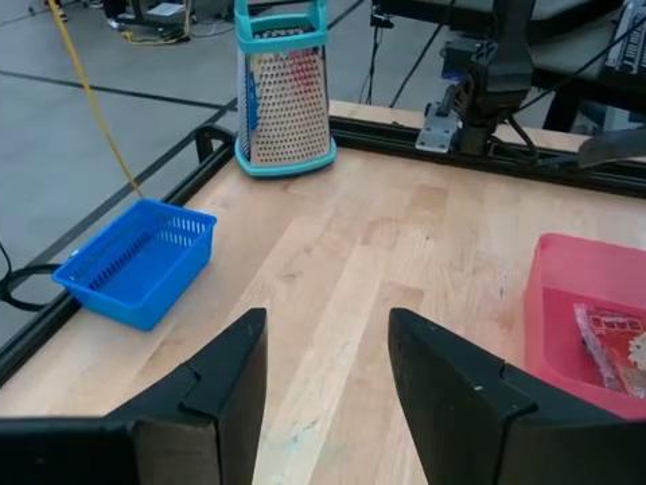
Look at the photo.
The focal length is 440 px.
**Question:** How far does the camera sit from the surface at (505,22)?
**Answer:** 57.3 centimeters.

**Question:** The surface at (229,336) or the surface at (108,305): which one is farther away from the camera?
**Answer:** The surface at (108,305).

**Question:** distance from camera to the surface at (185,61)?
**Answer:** 350.8 centimeters.

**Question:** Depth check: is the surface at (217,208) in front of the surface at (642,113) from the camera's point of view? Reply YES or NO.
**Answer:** YES.

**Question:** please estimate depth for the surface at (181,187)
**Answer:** 61.7 centimeters.

